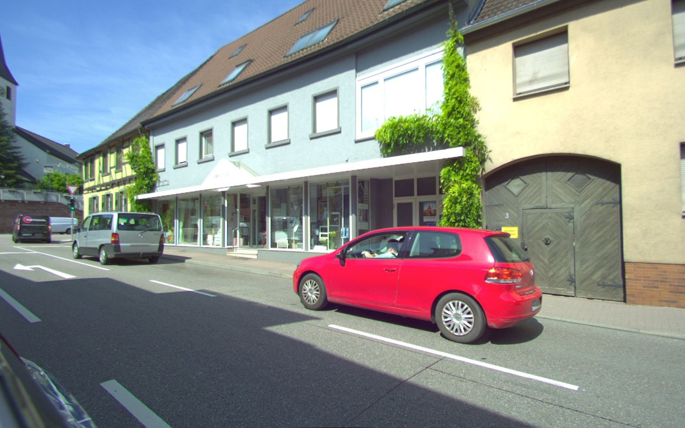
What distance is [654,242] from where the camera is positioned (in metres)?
6.45

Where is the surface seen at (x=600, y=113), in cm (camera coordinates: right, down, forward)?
(519, -189, 701)

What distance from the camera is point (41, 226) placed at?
2351 centimetres

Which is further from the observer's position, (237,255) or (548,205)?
(237,255)

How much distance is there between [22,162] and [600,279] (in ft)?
209

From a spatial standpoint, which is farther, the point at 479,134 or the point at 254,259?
the point at 254,259

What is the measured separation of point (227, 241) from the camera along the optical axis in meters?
15.7

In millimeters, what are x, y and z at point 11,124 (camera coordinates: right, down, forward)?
(-51487, -13572, 56321)

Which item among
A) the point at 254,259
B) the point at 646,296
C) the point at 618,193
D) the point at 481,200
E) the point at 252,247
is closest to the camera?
the point at 646,296

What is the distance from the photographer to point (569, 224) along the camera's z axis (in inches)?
296

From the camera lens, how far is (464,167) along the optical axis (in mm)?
8379

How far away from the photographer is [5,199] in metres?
42.2

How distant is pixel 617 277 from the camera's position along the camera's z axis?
22.9 feet

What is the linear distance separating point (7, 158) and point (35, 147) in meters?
9.94

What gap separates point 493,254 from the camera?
436 cm

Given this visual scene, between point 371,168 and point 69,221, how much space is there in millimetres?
43731

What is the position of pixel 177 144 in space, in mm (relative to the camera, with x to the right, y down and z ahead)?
(-8197, -3420, 18237)

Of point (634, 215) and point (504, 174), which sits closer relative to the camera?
point (634, 215)

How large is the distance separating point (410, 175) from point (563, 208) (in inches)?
180

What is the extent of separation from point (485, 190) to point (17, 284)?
37.9ft

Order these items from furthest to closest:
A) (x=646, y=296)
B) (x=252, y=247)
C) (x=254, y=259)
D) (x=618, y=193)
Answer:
(x=252, y=247) → (x=254, y=259) → (x=618, y=193) → (x=646, y=296)

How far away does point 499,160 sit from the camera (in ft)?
27.1

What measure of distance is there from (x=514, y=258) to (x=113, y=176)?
25.4 meters
